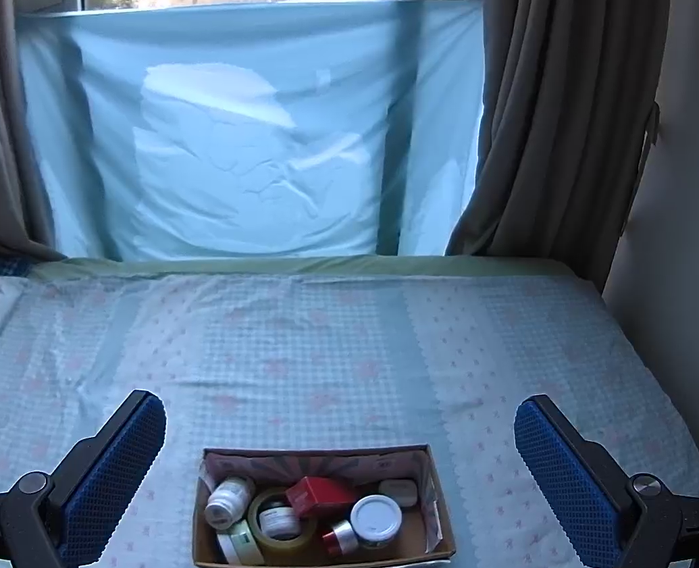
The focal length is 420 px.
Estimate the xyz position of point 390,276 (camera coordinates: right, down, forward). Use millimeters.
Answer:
(94, -18, 964)

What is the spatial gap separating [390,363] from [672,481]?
2.001 ft

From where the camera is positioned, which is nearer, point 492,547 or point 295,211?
point 492,547

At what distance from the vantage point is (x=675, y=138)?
756mm

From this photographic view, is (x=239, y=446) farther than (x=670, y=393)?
No

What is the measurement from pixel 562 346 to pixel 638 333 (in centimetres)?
38.0

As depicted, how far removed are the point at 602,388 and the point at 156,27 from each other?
131.2 cm

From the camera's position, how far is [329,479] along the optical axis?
1.717ft

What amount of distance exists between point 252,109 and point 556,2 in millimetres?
787

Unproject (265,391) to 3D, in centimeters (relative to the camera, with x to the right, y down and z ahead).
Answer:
(-14.7, 18.8, 70.3)

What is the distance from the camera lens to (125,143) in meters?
1.013

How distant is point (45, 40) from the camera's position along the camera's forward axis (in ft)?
2.494

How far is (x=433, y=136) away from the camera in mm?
1084

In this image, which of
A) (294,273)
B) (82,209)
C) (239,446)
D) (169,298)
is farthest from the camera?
(82,209)

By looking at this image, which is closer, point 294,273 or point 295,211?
point 294,273

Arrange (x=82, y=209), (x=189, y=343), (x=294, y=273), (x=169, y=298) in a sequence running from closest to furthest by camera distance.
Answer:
(x=189, y=343) < (x=169, y=298) < (x=294, y=273) < (x=82, y=209)

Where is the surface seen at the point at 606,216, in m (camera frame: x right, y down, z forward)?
(0.708, -0.183, 0.983)

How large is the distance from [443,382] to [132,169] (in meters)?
1.007

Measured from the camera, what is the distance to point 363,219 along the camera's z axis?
124.6 cm

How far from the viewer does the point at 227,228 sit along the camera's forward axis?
4.053 ft

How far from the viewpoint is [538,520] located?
52.0 centimetres

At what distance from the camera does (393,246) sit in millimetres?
1305

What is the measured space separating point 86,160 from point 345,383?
98.2cm
